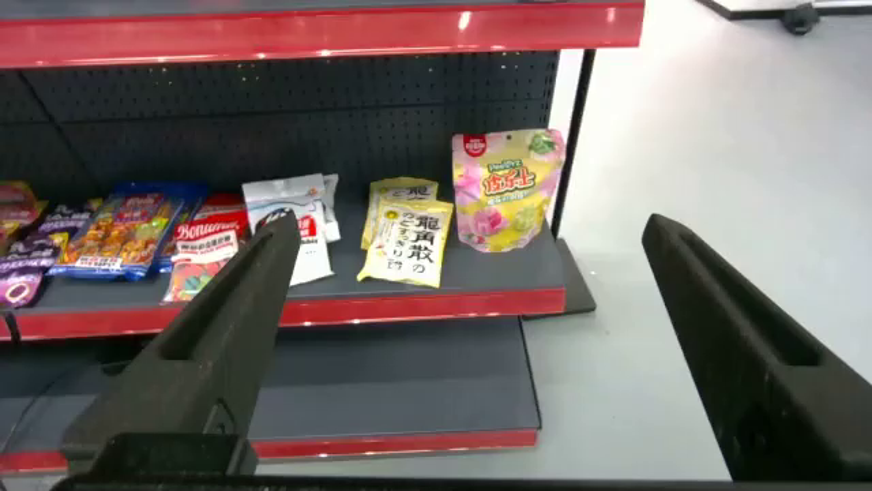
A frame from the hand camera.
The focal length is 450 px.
1. Please work out how wide the pink-green pouch at (x=507, y=188) is. (Unit: centimeters) No need to be exact. Digits only.
17
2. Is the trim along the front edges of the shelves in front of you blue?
No, it's red.
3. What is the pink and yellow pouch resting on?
It is standing on the dark shelf board, near its right end.
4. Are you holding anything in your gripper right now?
No, my gripper is open with nothing between its fingers.
